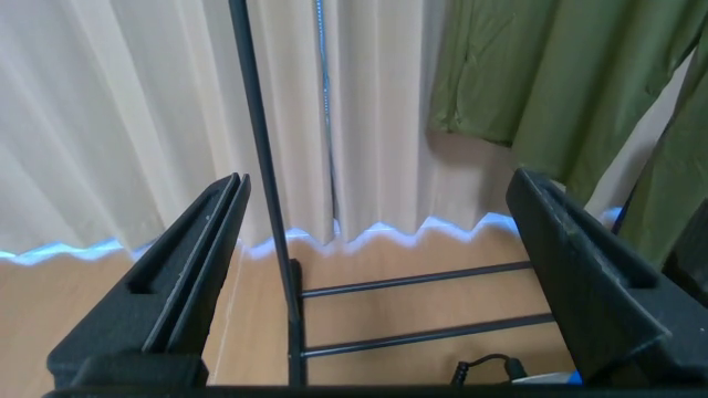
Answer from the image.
Question: How far is the spot at (x=464, y=220) from me, looking through this camera?
Answer: roughly 99.5 cm

Question: How far is the spot at (x=329, y=28) from me, looking through this camera?
Answer: roughly 61.3 cm

Question: How far is the spot at (x=77, y=289) from me, looking through this camera?
Answer: roughly 90.1 cm

Question: How far is the spot at (x=79, y=17) from me, looking through this camera?
Answer: roughly 60.0 cm

Question: How far is the spot at (x=334, y=265) from me, looking through this camera?
Answer: roughly 91.6 cm

